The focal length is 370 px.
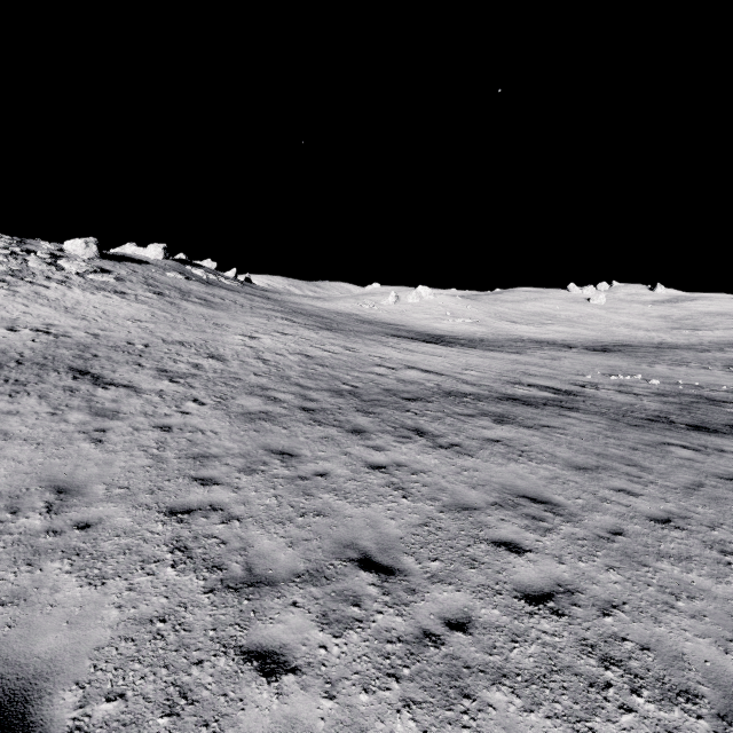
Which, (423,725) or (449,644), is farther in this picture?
(449,644)

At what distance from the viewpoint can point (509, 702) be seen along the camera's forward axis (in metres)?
3.78

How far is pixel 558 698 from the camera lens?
12.7 feet

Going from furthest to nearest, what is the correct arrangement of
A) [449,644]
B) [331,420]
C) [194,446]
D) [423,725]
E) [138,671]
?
[331,420], [194,446], [449,644], [138,671], [423,725]

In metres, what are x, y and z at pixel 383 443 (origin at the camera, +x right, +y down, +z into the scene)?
(0.45, 2.08, 9.88)

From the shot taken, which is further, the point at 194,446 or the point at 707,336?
the point at 707,336

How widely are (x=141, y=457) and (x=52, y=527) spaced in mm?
2411

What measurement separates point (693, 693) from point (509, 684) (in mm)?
2050

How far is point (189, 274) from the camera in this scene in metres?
52.8

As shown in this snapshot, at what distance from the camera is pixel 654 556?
6.23 meters

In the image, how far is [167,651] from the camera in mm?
4020

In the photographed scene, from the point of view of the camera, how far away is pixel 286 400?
12695mm

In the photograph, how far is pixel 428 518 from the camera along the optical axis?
6766mm

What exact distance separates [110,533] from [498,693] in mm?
5775

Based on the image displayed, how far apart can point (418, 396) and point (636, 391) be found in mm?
13087

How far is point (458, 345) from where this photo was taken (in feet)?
108

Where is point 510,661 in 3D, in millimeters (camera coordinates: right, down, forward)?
(1650, 3385, 4207)

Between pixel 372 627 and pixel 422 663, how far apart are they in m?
0.69

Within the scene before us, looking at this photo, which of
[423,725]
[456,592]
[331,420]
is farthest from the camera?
[331,420]

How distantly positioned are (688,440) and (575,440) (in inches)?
172

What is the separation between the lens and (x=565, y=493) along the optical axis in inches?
318

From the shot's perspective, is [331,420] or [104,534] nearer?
[104,534]

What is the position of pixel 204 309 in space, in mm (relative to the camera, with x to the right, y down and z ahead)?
(-13798, -4827, 31203)
